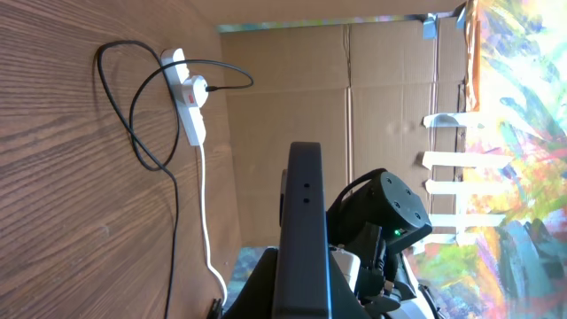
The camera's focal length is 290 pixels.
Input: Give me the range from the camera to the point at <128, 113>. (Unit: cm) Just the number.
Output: 41
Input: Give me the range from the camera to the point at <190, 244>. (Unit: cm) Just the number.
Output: 61
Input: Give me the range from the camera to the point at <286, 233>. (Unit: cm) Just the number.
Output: 8
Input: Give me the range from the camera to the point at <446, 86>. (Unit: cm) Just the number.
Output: 102
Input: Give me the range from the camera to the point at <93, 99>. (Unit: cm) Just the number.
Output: 34
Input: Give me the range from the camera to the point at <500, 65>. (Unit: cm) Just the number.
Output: 102
